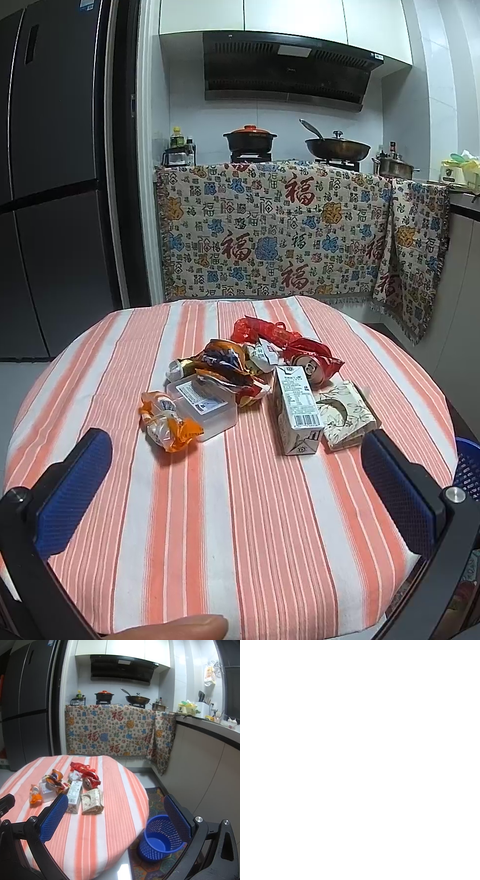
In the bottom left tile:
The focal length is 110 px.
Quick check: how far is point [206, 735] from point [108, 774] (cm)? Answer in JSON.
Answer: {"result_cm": 64.8}
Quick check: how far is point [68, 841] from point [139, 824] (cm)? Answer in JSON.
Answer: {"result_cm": 21.7}
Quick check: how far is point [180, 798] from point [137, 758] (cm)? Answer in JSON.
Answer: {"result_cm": 72.3}
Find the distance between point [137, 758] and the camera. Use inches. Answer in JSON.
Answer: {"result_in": 54.4}
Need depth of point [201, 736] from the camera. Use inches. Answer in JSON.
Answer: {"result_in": 23.8}
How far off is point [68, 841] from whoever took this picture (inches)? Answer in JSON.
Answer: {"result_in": 8.8}
